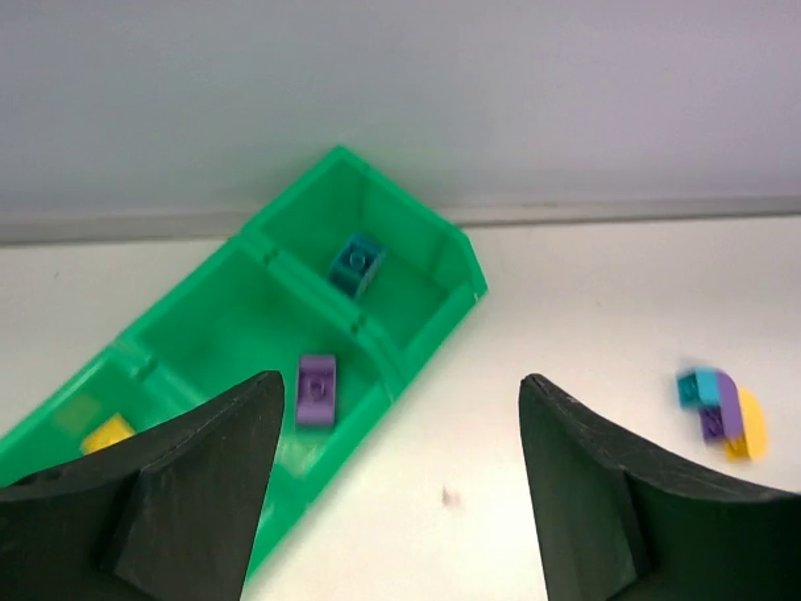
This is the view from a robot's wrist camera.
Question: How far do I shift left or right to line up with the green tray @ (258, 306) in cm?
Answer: left by 13.6

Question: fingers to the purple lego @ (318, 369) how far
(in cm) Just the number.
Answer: 28.8

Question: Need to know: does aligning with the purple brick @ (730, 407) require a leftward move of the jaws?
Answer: No

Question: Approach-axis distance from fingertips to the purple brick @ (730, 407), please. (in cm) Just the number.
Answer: 15.0

